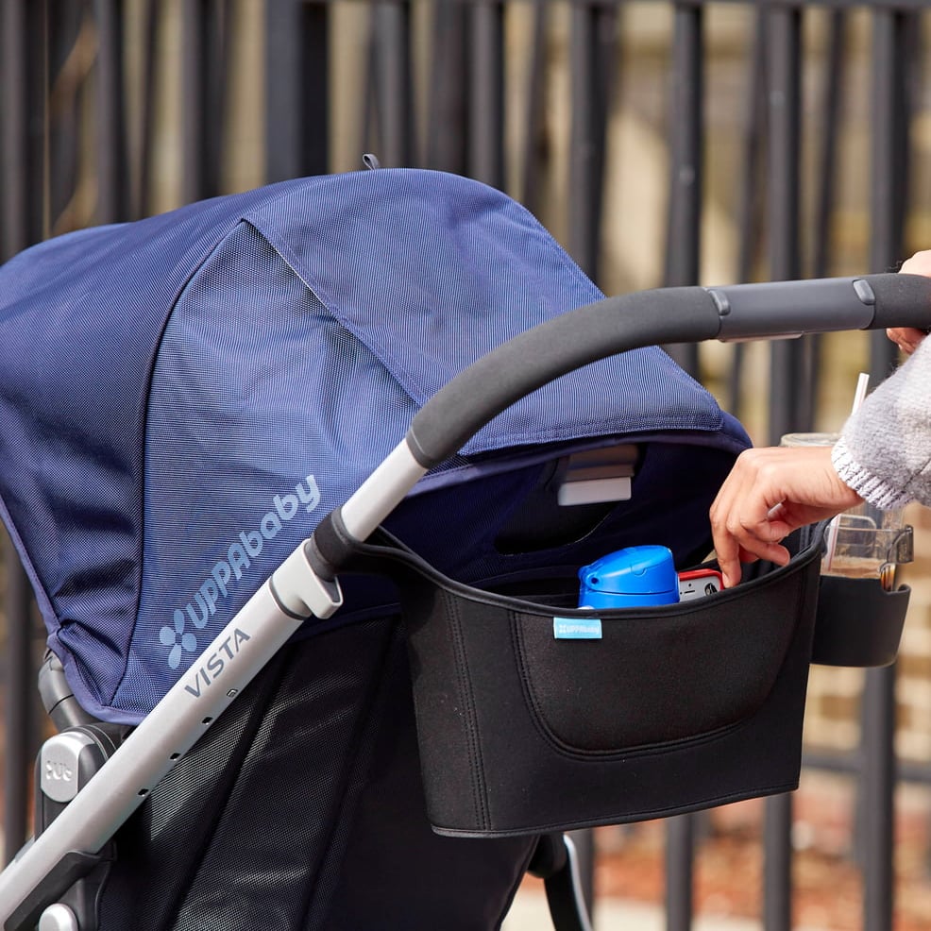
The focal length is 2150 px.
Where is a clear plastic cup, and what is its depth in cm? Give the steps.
Position in the image: (860, 532)
Endpoints: (802, 433), (892, 586)
Size in pixels = sqrt((892 - 802)^2 + (586 - 433)^2) = 178 px
True size ≈ 15.7 cm
Distance from the camera = focal length * true size / size in pixels = 2150 * 15.7 / 178 = 189.6 cm
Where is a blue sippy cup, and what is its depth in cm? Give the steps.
Position in the image: (630, 579)
Endpoints: (579, 587), (675, 571)
Size in pixels = sqrt((675 - 579)^2 + (587 - 571)^2) = 97 px
True size ≈ 7.4 cm
Distance from the camera = focal length * true size / size in pixels = 2150 * 7.4 / 97 = 164.0 cm
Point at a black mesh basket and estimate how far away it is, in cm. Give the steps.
Position in the image: (603, 697)
Endpoints: (418, 708), (804, 689)
Size in pixels = sqrt((804 - 418)^2 + (708 - 689)^2) = 386 px
True size ≈ 28.8 cm
Distance from the camera = focal length * true size / size in pixels = 2150 * 28.8 / 386 = 160.4 cm
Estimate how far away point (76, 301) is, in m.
1.83
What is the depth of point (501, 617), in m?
1.57
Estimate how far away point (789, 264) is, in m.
2.58
